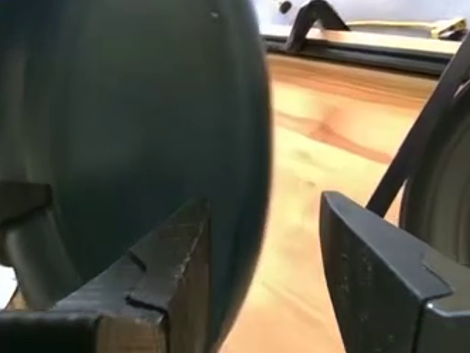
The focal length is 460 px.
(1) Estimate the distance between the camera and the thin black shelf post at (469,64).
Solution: 218 millimeters
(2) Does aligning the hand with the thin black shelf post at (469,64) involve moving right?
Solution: Yep
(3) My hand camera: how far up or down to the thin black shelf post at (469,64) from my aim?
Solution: Up: 10 millimeters
